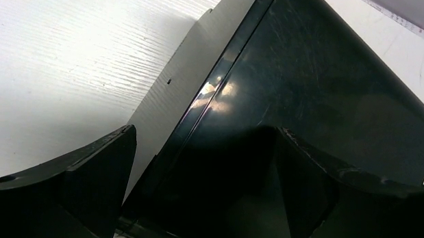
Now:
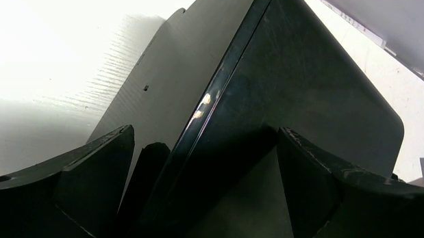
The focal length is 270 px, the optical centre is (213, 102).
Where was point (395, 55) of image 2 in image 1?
out of view
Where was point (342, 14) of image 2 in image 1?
[392, 16]
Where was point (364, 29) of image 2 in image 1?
[420, 31]
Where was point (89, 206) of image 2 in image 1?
on the gripper
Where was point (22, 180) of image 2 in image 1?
on the gripper
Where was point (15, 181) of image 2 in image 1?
on the gripper
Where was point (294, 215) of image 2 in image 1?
on the gripper
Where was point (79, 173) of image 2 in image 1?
on the gripper
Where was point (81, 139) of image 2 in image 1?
hidden
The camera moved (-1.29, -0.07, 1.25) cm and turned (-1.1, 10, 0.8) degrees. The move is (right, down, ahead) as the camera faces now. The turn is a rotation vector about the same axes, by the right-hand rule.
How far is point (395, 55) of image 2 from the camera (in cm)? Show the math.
Same point in image 1: out of view, so can't triangulate
Estimated depth ≈ 61.8 cm
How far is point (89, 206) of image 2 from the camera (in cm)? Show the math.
Same point in image 1: it moves with the camera, so can't triangulate
Estimated depth ≈ 9.8 cm
